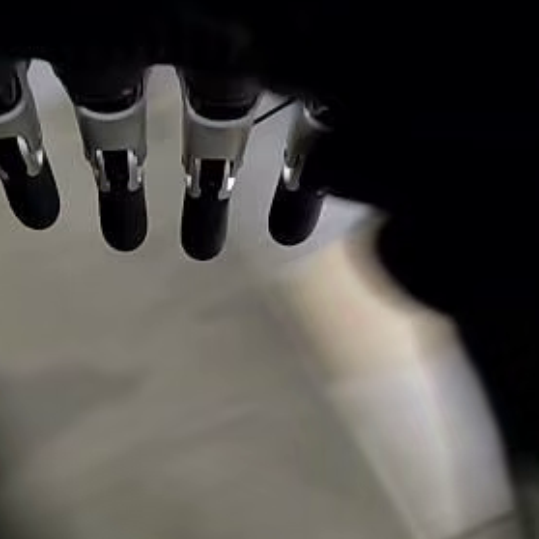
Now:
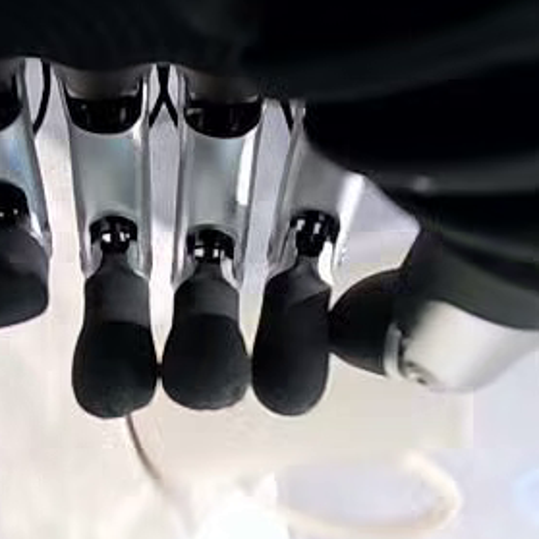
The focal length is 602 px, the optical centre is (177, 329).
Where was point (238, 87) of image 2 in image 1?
on the gripper
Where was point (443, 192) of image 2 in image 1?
on the gripper
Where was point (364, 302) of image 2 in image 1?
on the gripper
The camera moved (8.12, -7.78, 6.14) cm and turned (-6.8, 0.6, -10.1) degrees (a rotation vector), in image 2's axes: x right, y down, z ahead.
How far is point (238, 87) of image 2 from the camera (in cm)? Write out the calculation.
Match in image 1: it moves with the camera, so can't triangulate
Depth ≈ 11.0 cm
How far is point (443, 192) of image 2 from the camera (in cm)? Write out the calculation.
Match in image 1: it moves with the camera, so can't triangulate
Depth ≈ 6.7 cm
